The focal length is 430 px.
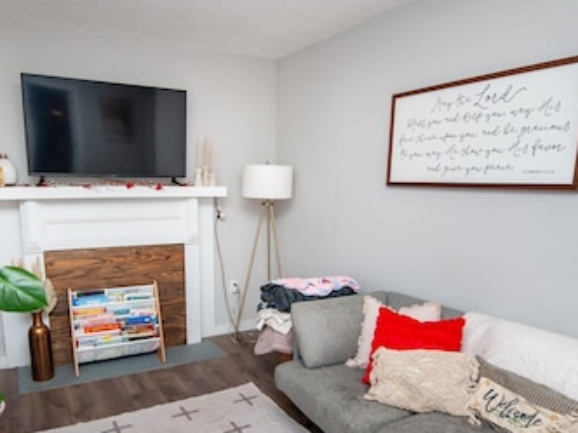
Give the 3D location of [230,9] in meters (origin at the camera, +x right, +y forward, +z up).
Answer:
(-0.39, 2.87, 1.29)

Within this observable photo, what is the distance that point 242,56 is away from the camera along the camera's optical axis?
390 centimetres

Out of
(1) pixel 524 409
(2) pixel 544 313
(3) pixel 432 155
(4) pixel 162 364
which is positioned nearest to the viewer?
(1) pixel 524 409

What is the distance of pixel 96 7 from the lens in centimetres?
276

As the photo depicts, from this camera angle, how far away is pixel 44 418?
90.3 inches

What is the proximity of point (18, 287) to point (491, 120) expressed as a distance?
228 cm

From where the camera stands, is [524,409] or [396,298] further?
[396,298]

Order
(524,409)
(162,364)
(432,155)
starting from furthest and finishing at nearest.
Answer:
(162,364), (432,155), (524,409)

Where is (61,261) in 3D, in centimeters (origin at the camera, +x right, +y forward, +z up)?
(-170, 301, -35)

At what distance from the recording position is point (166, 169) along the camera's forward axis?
3.43 meters

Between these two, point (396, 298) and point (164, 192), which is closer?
point (396, 298)

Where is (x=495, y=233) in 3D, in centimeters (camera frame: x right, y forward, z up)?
(107, 236, -11)

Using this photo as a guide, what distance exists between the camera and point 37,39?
3023 millimetres

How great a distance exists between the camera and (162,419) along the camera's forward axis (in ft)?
7.67

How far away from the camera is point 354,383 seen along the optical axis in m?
2.20

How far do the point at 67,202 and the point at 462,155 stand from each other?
2.63m

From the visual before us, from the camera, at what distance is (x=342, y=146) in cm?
336

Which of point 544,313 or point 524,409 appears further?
point 544,313

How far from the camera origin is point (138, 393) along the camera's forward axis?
266cm

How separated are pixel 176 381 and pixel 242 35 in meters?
2.61

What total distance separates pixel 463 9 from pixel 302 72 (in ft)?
4.85

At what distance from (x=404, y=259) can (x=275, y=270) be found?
5.26 feet

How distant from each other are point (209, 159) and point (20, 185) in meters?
1.50
